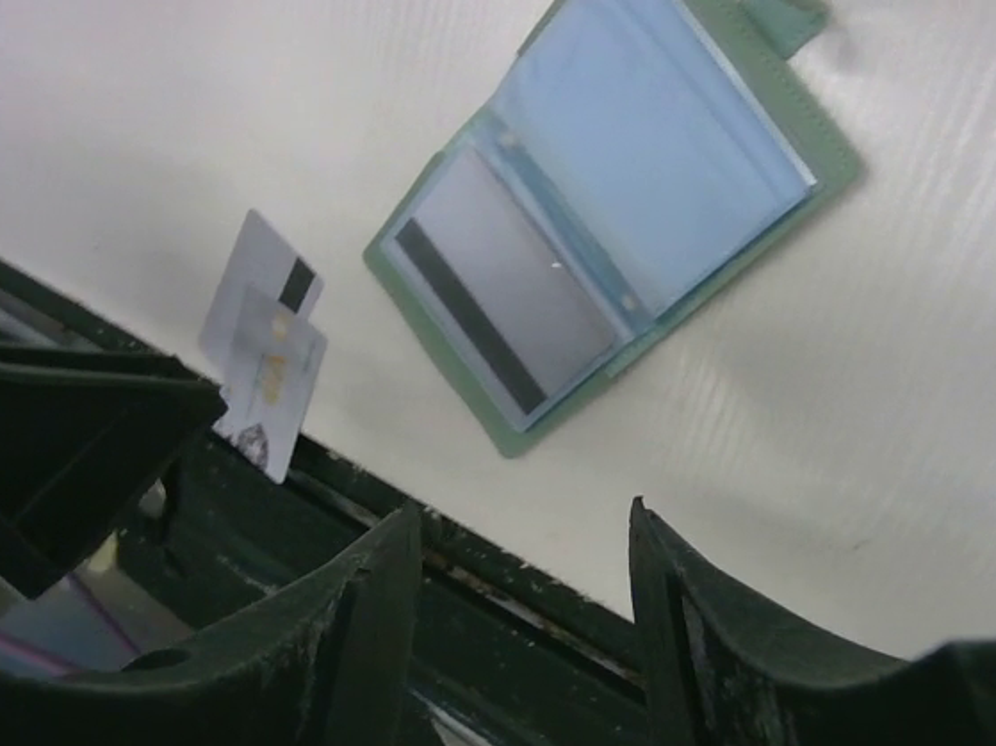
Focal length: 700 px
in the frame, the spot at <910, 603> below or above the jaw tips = below
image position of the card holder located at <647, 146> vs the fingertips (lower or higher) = higher
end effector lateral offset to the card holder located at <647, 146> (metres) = right: 0.04
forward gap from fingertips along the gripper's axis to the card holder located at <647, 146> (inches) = 5
